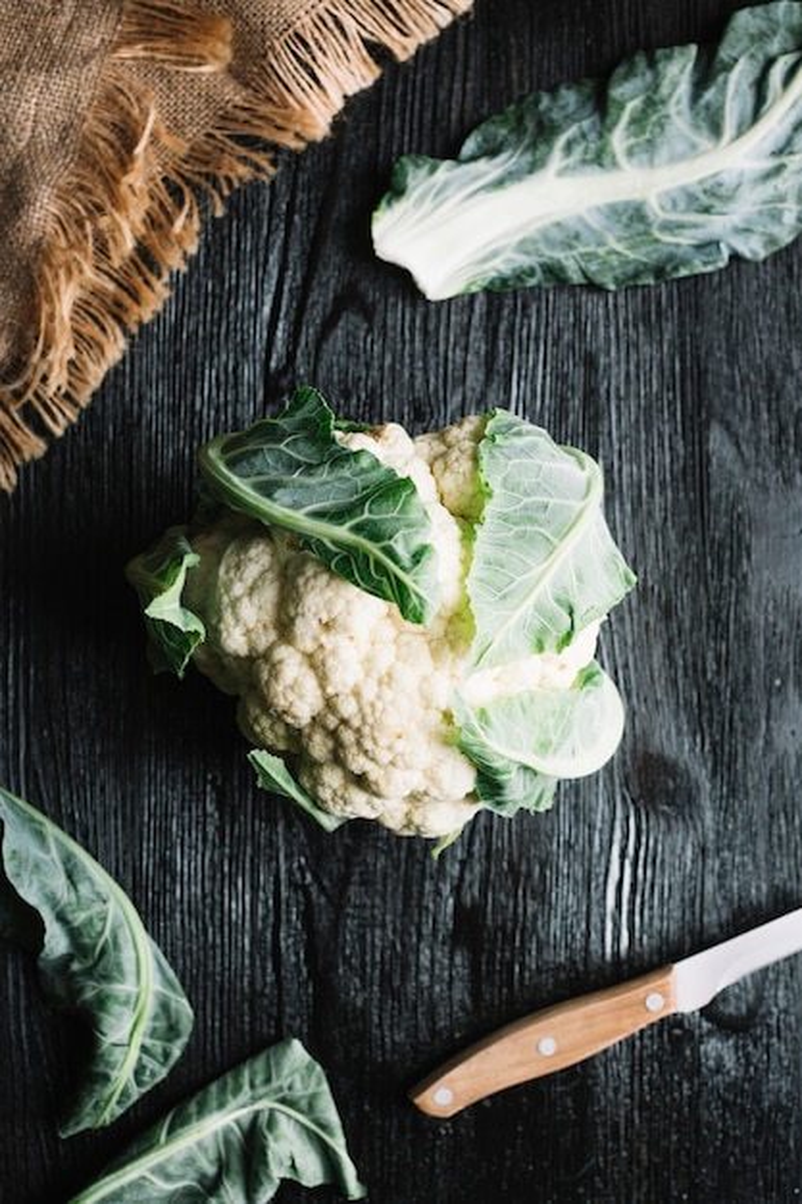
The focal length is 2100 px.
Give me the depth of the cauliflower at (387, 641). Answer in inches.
29 in
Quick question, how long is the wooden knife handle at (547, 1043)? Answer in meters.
0.11 m
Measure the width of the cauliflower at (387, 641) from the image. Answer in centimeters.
17 cm
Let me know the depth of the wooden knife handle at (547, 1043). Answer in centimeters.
81 cm
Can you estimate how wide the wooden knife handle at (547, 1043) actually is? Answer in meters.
0.02 m
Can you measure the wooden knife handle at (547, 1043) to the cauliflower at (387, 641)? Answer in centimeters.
19 cm
